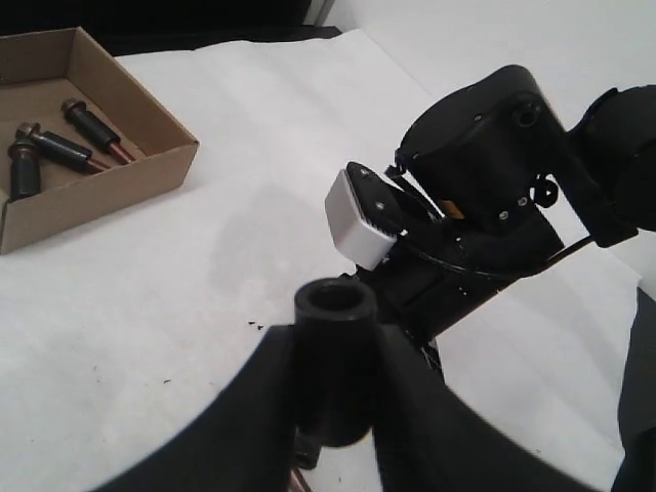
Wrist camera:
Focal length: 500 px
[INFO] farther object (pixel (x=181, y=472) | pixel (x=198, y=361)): Pixel (x=198, y=361).
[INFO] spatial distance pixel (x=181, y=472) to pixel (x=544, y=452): 44.0 cm.
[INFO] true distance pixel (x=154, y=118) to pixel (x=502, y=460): 40.0 cm.
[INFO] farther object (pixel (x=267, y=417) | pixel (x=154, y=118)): Pixel (x=154, y=118).
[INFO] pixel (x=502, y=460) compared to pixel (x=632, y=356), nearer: Pixel (x=502, y=460).
